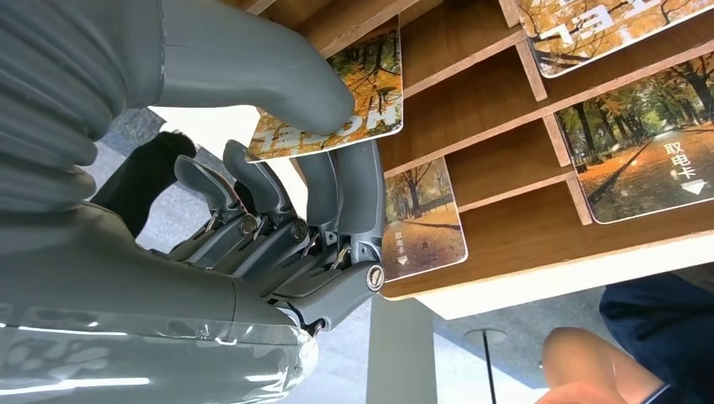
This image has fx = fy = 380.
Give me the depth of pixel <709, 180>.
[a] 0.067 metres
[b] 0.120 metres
b
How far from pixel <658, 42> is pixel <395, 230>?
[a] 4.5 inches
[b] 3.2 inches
a
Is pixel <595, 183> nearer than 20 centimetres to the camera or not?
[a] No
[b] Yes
b
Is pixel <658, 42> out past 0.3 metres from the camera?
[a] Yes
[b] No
b
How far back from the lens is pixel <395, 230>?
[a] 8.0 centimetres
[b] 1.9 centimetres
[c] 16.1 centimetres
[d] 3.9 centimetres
c
